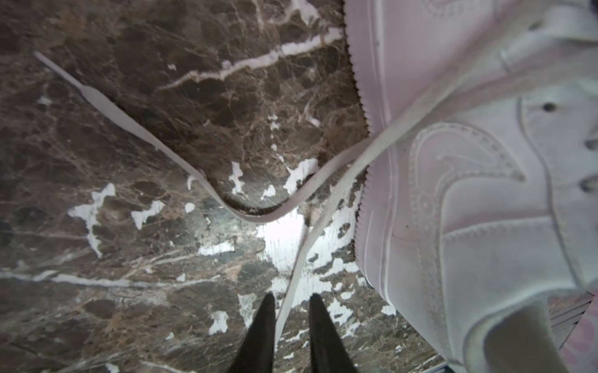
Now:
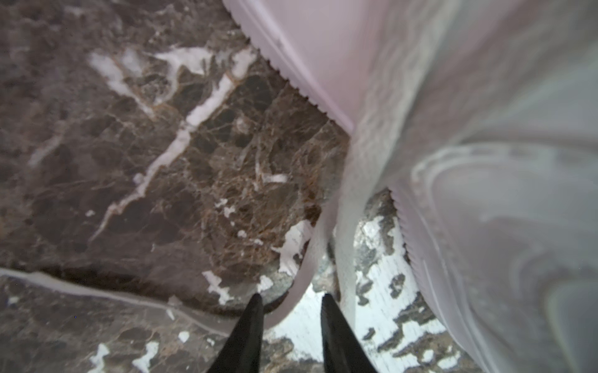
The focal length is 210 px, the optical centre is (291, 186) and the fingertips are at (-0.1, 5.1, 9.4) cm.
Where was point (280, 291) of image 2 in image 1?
[276, 202]
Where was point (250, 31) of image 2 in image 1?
[354, 23]
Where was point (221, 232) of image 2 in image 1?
[261, 139]
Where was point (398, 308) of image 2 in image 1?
[337, 246]
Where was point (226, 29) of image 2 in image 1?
[334, 8]
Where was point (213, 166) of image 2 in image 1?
[281, 88]
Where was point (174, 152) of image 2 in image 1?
[262, 62]
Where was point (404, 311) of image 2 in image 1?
[339, 249]
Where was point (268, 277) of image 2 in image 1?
[274, 187]
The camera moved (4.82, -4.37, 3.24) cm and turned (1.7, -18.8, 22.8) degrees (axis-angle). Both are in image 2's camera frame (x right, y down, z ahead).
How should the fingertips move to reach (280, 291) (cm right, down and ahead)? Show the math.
In image 1: (276, 202)
Lens distortion: small
Without the rotation = (276, 202) rotated by (-1.7, 18.8, -22.8) degrees = (353, 200)
Shift in y = 200 - 291 = -91 px
Pixels from centre = 200 - 186 = 14 px
Depth = (focal length * move down - pixels from centre * move ahead) / shift = (210 * (-4.37) - 14 * 3.24) / (-91) = (-917.7 - 45.36) / (-91) = -963.06 / (-91) = 10.6 cm
Right of the camera: about -0.5 cm
Down from the camera: about 5.0 cm
From the fingertips = (right, down, depth) - fingertips = (-0.5, 5.0, 10.6) - (-0.1, 5.1, 9.4) = (-0.4, -0.1, 1.2) cm
Between the fingers? maybe
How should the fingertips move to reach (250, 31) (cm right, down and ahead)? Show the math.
In image 1: (354, 23)
Lens distortion: small
Without the rotation = (354, 23) rotated by (-1.7, 18.8, -22.8) degrees = (356, -11)
Shift in x = 356 - 250 = 106 px
Pixels from centre = 356 - 291 = 65 px
Depth = (focal length * move right - pixels from centre * move ahead) / shift = (210 * 4.82 - 65 * 3.24) / 106 = (1012.2 - 210.6) / 106 = 801.6 / 106 = 7.6 cm
Right of the camera: about -1.5 cm
Down from the camera: about -5.2 cm
From the fingertips = (right, down, depth) - fingertips = (-1.5, -5.2, 7.6) - (-0.1, 5.1, 9.4) = (-1.4, -10.3, -1.8) cm
Between the fingers? no
